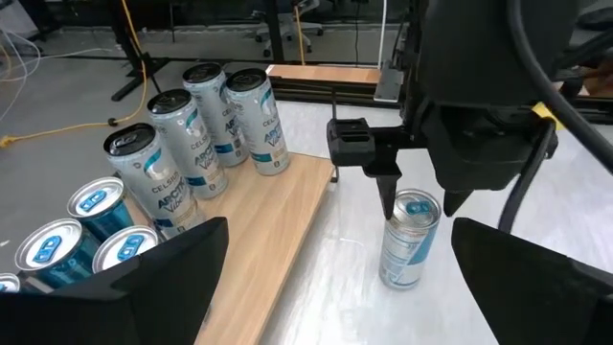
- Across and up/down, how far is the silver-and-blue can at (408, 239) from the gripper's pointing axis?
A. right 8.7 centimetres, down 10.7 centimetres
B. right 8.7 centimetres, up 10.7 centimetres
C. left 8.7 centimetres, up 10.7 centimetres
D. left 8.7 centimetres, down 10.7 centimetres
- A
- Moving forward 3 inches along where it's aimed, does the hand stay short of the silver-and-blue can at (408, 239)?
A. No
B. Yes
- B
